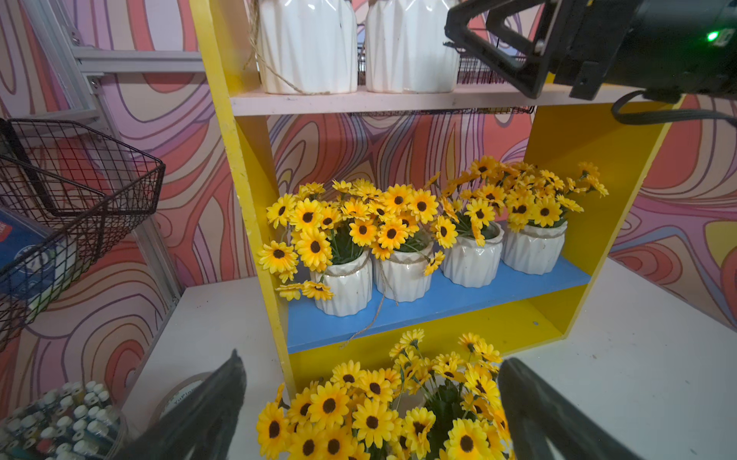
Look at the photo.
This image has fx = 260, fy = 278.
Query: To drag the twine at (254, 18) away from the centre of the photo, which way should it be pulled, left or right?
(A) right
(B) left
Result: (B) left
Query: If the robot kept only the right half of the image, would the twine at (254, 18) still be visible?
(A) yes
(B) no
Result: (B) no
